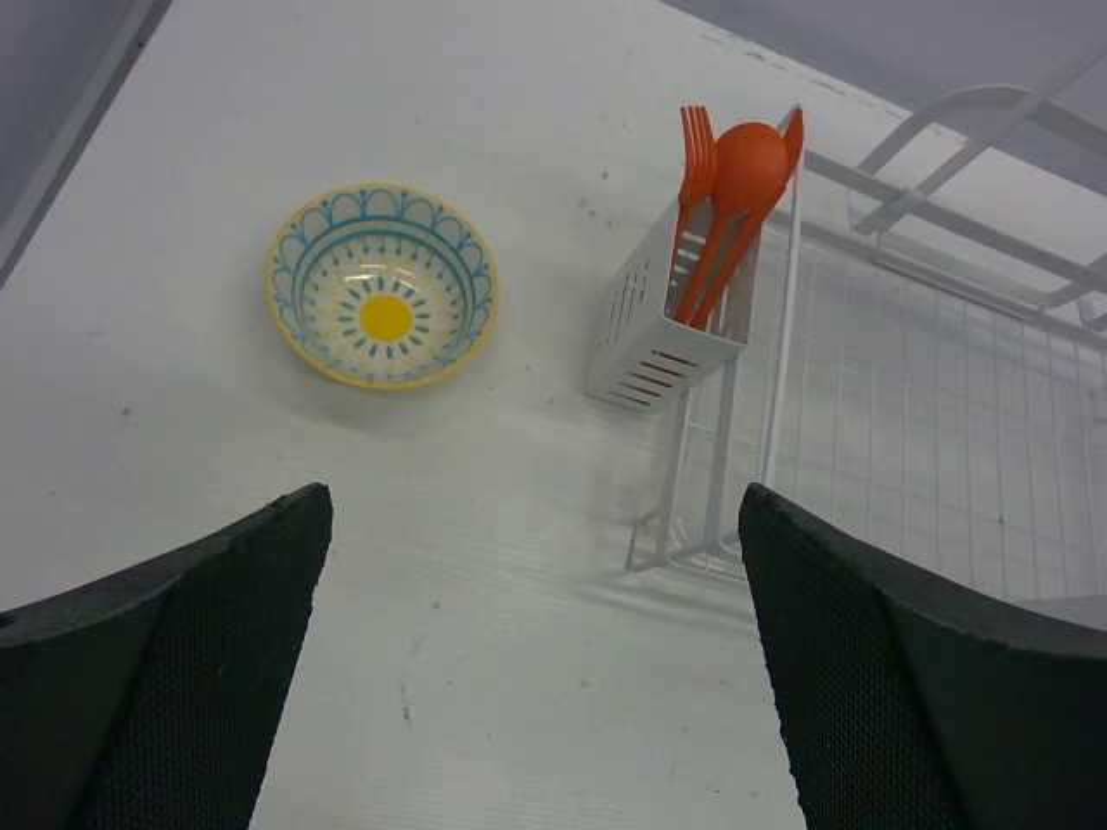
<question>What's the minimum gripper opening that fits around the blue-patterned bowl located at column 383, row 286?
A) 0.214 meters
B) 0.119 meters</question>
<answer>B</answer>
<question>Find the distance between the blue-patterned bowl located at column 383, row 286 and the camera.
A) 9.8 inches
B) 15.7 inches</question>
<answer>B</answer>
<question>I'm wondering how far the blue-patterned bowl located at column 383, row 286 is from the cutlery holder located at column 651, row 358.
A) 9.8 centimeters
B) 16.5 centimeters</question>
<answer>B</answer>
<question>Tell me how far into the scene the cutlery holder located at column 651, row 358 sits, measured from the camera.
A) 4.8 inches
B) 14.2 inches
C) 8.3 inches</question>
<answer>B</answer>
